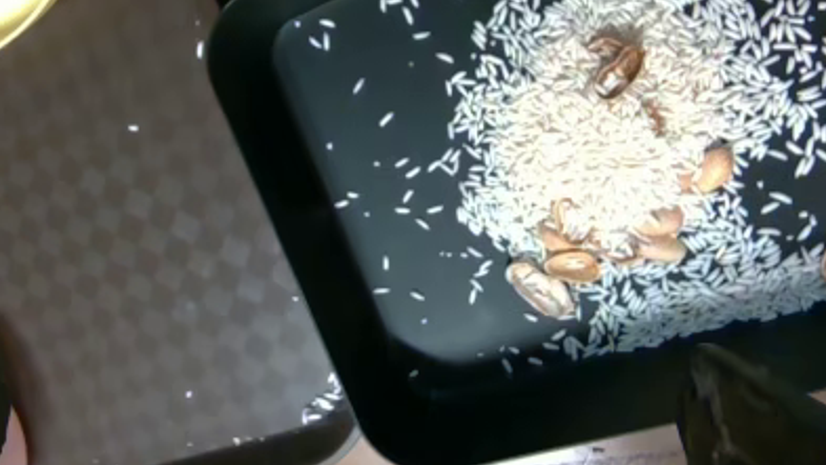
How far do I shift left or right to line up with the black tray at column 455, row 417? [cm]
It comes to 4.8cm to the right.
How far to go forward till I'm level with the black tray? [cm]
Something like 13.3cm.
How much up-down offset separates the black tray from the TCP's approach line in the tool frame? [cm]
Jog 13.9cm down.
